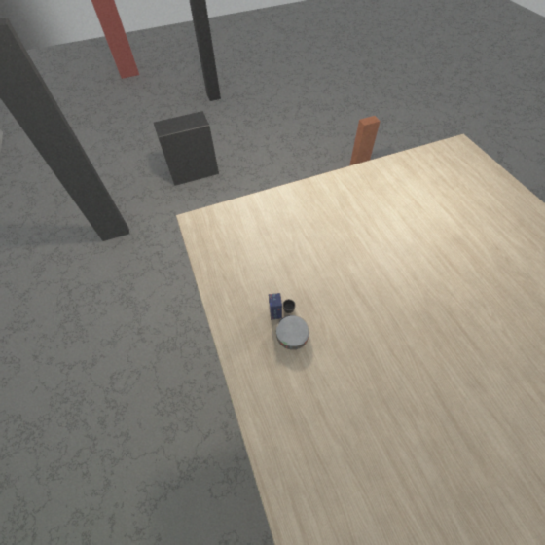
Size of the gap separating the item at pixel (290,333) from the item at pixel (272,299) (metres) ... 0.011 metres
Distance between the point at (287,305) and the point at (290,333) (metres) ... 0.102 metres
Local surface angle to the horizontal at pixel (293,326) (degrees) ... 0 deg
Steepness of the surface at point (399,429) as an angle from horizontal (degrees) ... 0 deg
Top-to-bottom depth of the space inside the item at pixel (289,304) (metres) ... 0.019 metres
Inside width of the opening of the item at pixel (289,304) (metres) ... 0.031 metres
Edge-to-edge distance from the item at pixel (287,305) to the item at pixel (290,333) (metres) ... 0.018 metres
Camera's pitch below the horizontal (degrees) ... 57 deg
